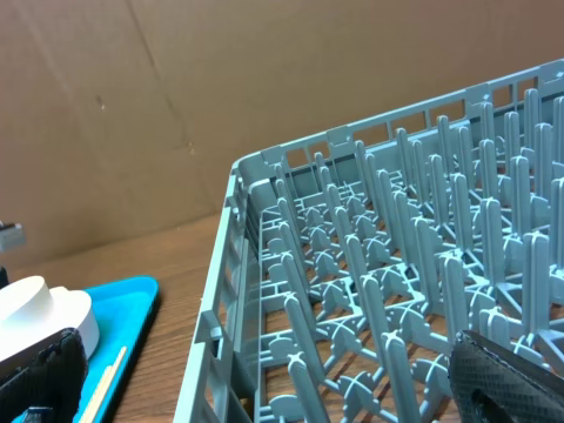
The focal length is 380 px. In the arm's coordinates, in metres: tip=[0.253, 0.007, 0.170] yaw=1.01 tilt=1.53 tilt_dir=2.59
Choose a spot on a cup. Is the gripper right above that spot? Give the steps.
Cup: pixel (27, 311)
Where the gripper would land: below the image
Offset right in the image ≈ -0.276 m
Offset up in the image ≈ 0.214 m
Image right, in the arm's axes = (cos(yaw), sin(yaw)) = (cos(1.01), sin(1.01)) = (0.532, 0.847)
Image up, in the arm's axes = (-sin(yaw), cos(yaw)) = (-0.847, 0.532)
Move = offset right × image right + offset up × image up = -0.276 × (0.532, 0.847) + 0.214 × (-0.847, 0.532) = (-0.328, -0.120) m
Target = tip + move = (0.253, 0.007) + (-0.328, -0.120) = (-0.075, -0.113) m
Length of the move = √((-0.328)² + (-0.120)²) = 0.349 m
Lined up (within 0.02 m)? 0.349 ≥ 0.02, so no
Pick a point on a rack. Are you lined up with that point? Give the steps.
Rack: pixel (423, 293)
Where the gripper would land: below the image
Offset right in the image ≈ 0.085 m
Offset up in the image ≈ 0.179 m
Image right, in the arm's axes = (cos(yaw), sin(yaw)) = (cos(1.01), sin(1.01)) = (0.532, 0.847)
Image up, in the arm's axes = (-sin(yaw), cos(yaw)) = (-0.847, 0.532)
Move = offset right × image right + offset up × image up = 0.085 × (0.532, 0.847) + 0.179 × (-0.847, 0.532) = (-0.106, 0.167) m
Target = tip + move = (0.253, 0.007) + (-0.106, 0.167) = (0.147, 0.174) m
Length of the move = √((-0.106)² + 0.167²) = 0.198 m
Lined up (within 0.02 m)? 0.198 ≥ 0.02, so no
